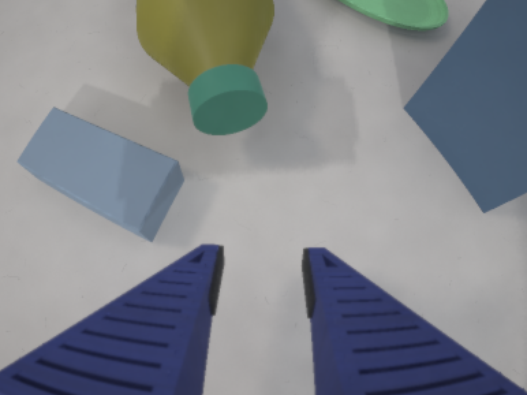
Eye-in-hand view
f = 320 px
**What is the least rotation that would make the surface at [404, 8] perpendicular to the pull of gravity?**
0 deg

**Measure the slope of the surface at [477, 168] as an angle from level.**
90 deg

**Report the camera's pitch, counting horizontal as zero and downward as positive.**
70 deg

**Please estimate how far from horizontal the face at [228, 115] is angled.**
90 deg

